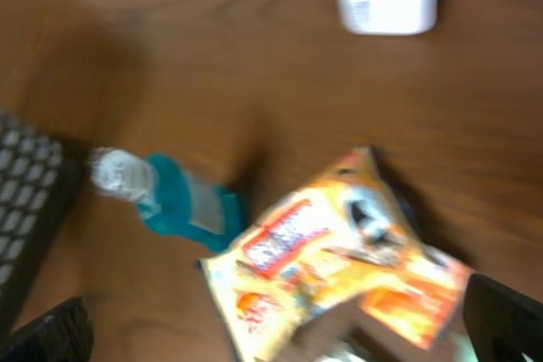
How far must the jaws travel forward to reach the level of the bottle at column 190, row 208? 21.7 centimeters
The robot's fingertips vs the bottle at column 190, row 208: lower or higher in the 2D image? lower
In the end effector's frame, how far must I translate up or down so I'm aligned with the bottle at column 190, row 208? down by 8.5 centimeters
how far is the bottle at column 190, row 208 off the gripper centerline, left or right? left by 6.9 centimeters
